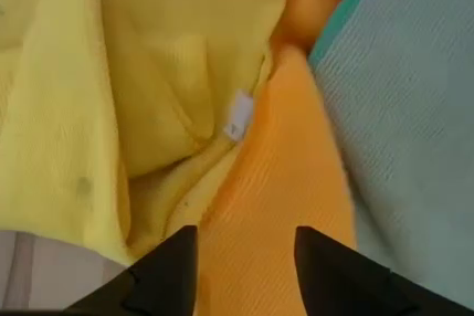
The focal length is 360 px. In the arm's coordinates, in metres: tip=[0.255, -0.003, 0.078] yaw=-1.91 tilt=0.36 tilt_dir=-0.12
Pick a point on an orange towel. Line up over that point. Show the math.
Orange towel: pixel (282, 191)
Going straight down, the gripper lands at: (253, 233)
Offset right in the picture ≈ 0.011 m
Offset up in the picture ≈ 0.016 m
Picture right, in the arm's axes = (cos(yaw), sin(yaw)) = (cos(-1.91), sin(-1.91)) = (-0.333, -0.943)
Picture up, in the arm's axes = (-sin(yaw), cos(yaw)) = (0.943, -0.333)
Move = offset right × picture right + offset up × picture up = 0.011 × (-0.333, -0.943) + 0.016 × (0.943, -0.333) = (0.011, -0.016) m
Target = tip + move = (0.255, -0.003) + (0.011, -0.016) = (0.266, -0.019) m
Length of the move = √(0.011² + (-0.016)²) = 0.019 m
Lined up to begin with (within 0.02 m)? 0.019 < 0.02, so yes
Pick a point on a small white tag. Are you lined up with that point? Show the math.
Small white tag: pixel (243, 104)
Going straight down, the gripper lands at: (253, 233)
Offset right in the picture ≈ -0.004 m
Offset up in the picture ≈ 0.056 m
Picture right, in the arm's axes = (cos(yaw), sin(yaw)) = (cos(-1.91), sin(-1.91)) = (-0.333, -0.943)
Picture up, in the arm's axes = (-sin(yaw), cos(yaw)) = (0.943, -0.333)
Move = offset right × picture right + offset up × picture up = -0.004 × (-0.333, -0.943) + 0.056 × (0.943, -0.333) = (0.054, -0.015) m
Target = tip + move = (0.255, -0.003) + (0.054, -0.015) = (0.309, -0.018) m
Length of the move = √(0.054² + (-0.015)²) = 0.056 m
Lined up (within 0.02 m)? 0.056 ≥ 0.02, so no
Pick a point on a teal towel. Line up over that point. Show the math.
Teal towel: pixel (442, 54)
Going straight down, the gripper lands at: (253, 233)
Offset right in the picture ≈ 0.077 m
Offset up in the picture ≈ 0.072 m
Picture right, in the arm's axes = (cos(yaw), sin(yaw)) = (cos(-1.91), sin(-1.91)) = (-0.333, -0.943)
Picture up, in the arm's axes = (-sin(yaw), cos(yaw)) = (0.943, -0.333)
Move = offset right × picture right + offset up × picture up = 0.077 × (-0.333, -0.943) + 0.072 × (0.943, -0.333) = (0.042, -0.097) m
Target = tip + move = (0.255, -0.003) + (0.042, -0.097) = (0.297, -0.100) m
Length of the move = √(0.042² + (-0.097)²) = 0.106 m
Lined up to begin with (within 0.02 m)? 0.106 ≥ 0.02, so no
